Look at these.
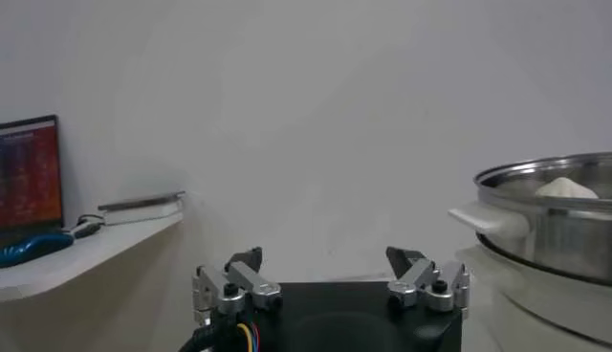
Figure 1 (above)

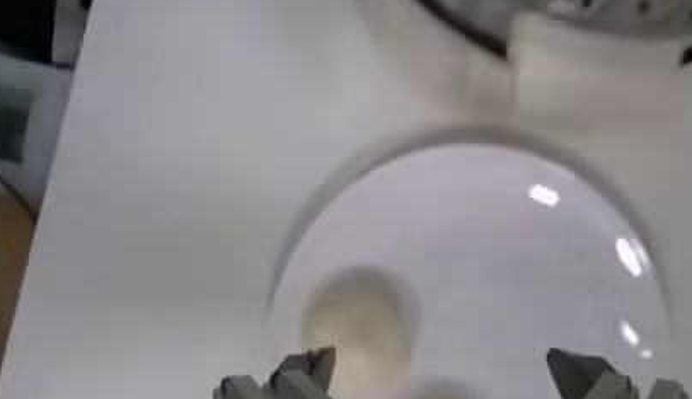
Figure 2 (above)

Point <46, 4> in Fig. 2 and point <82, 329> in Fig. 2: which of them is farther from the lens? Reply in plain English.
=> I think point <46, 4> in Fig. 2.
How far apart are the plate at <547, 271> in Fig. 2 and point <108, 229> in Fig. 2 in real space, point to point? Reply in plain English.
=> approx 33.9 centimetres
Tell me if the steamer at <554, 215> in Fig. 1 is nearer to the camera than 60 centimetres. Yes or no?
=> Yes.
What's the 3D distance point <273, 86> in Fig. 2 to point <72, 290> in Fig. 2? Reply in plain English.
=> roughly 21.4 centimetres
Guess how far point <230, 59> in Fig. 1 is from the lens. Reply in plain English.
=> Roughly 64.2 centimetres.
